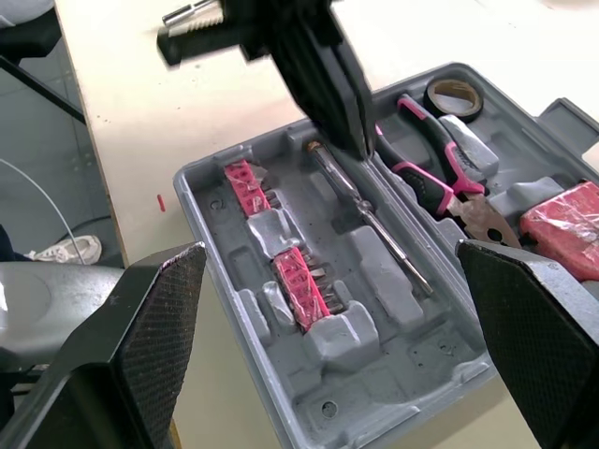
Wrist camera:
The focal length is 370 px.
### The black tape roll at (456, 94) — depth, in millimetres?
287 millimetres

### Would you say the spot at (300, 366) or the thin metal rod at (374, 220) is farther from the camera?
The thin metal rod at (374, 220)

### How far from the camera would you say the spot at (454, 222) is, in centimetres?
22.4 centimetres

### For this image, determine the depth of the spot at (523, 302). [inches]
2.8 inches

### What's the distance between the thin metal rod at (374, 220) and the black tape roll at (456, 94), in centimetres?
13.8 centimetres

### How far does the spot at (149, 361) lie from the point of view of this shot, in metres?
0.065 metres

